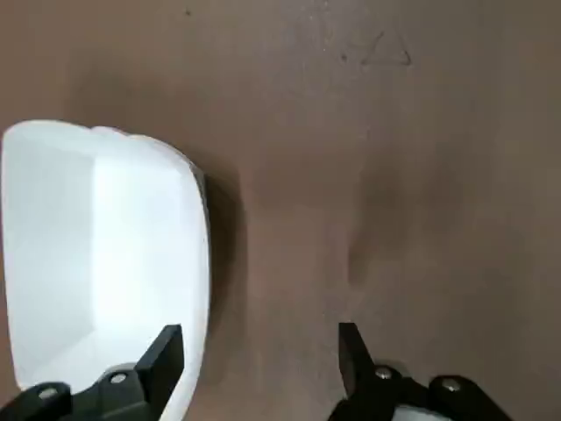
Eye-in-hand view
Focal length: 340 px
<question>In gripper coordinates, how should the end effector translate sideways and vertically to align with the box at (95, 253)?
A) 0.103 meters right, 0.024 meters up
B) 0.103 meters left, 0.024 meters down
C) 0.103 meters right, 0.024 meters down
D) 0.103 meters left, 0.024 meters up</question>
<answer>D</answer>
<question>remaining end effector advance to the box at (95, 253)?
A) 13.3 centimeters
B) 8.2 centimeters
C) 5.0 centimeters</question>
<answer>C</answer>
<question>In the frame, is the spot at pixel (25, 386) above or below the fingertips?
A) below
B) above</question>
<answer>A</answer>
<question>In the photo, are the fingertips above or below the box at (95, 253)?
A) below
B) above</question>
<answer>A</answer>
